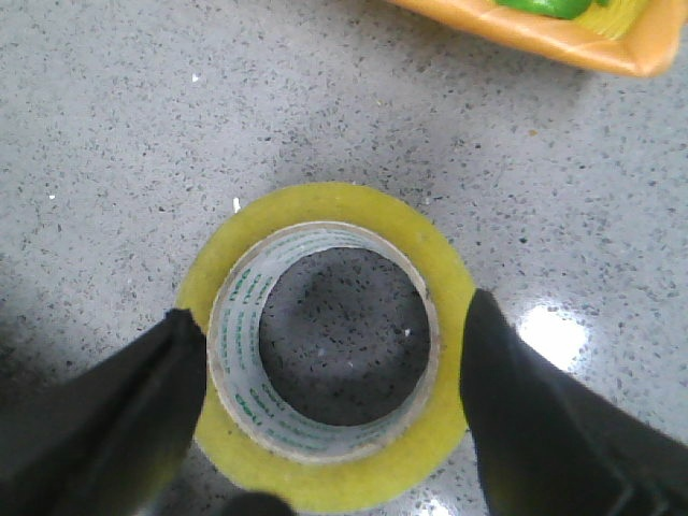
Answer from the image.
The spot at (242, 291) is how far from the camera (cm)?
20.6 cm
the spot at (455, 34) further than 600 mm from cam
no
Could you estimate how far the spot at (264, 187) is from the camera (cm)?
24.7 cm
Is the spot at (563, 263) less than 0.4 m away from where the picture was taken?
yes
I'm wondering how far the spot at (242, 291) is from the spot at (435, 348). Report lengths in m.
0.078 m
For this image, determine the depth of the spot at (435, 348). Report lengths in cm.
17.6 cm
